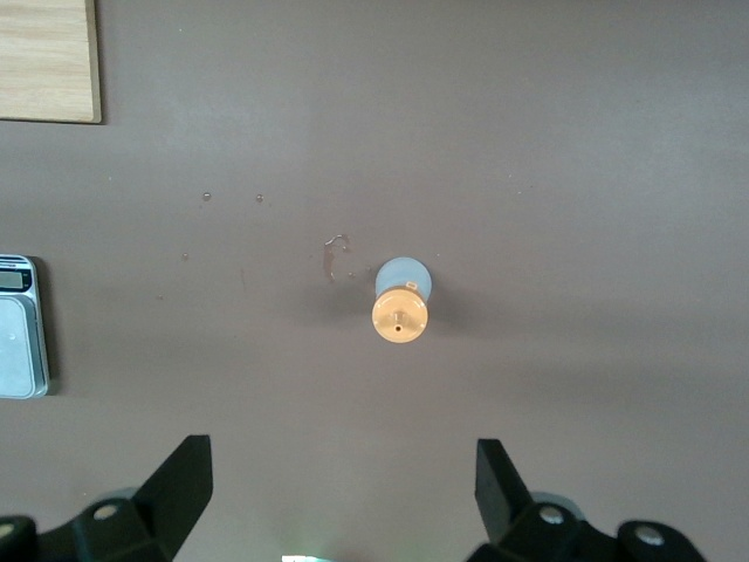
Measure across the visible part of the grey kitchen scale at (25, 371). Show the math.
Physical span ≈ 19.6 cm
Edge pixels: (24, 256), (24, 398)
Span in the image = 398 - 256 = 142 px
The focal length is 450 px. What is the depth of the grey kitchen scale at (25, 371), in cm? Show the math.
Depth = focal length × physical span / span in the image = 450 × 19.6 / 142 = 62.1 cm
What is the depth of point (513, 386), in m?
0.603
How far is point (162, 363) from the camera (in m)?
0.635
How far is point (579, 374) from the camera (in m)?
0.593
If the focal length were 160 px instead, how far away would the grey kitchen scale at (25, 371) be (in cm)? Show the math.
Depth = focal length × physical span / span in the image = 160 × 19.6 / 142 = 22.1 cm
